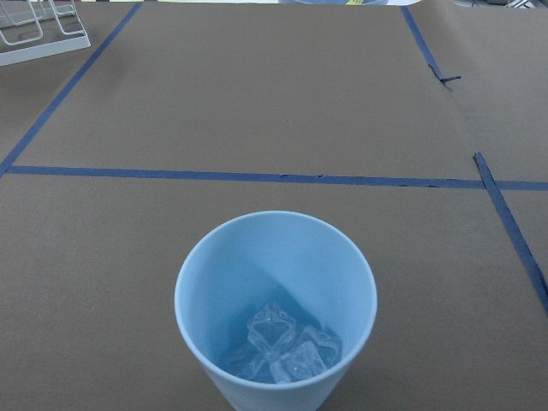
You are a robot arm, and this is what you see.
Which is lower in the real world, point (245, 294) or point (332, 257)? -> point (245, 294)
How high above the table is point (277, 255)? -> 6.2 cm
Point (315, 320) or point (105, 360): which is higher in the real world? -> point (315, 320)
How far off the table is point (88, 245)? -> 0.0 cm
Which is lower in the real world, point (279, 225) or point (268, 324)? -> point (268, 324)
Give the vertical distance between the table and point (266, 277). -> 5.0 cm
